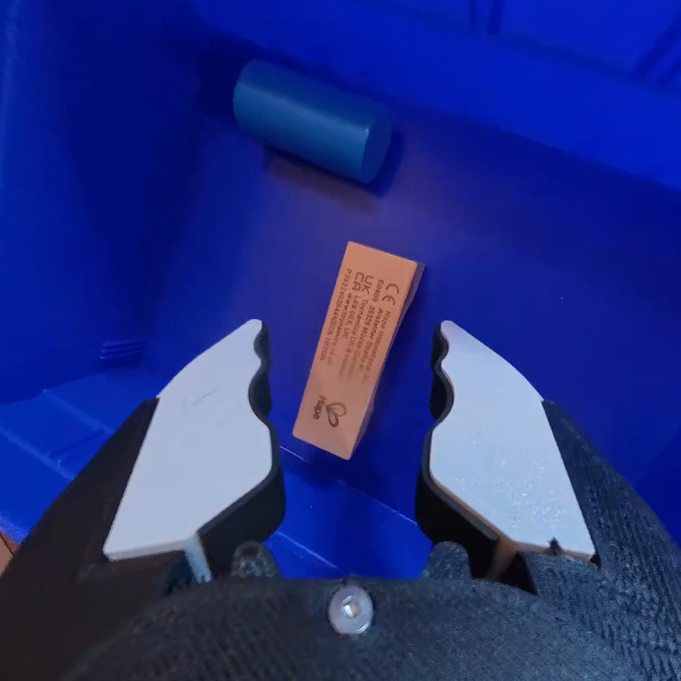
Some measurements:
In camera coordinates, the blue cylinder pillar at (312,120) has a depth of 15.0 centimetres.
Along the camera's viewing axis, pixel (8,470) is 15.2 centimetres out.
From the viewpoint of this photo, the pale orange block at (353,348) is 15.8 centimetres away.
